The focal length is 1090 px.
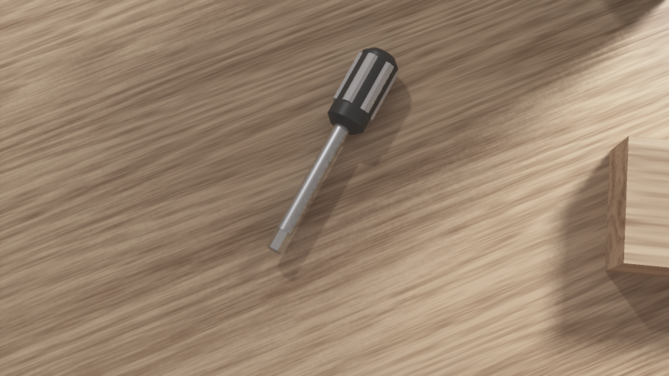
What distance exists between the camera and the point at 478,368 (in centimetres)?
49.7

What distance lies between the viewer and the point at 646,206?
0.48 metres

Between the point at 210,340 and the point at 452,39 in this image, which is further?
the point at 452,39

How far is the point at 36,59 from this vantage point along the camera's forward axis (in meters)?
0.52

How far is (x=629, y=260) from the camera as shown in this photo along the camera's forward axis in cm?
47.9

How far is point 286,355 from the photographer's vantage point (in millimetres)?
494

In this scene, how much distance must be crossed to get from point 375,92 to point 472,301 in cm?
10.6

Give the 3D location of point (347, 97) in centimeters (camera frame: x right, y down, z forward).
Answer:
(0.6, -4.2, 49.9)

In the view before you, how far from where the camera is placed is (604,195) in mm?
515

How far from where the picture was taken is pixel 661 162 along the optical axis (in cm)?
48.8

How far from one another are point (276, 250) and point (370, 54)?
100mm

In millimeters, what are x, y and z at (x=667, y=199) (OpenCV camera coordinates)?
(148, 5, 485)

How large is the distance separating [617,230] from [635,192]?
0.065ft

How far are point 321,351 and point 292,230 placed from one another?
5.7cm

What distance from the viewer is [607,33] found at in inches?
20.90

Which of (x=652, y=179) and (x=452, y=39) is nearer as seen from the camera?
(x=652, y=179)
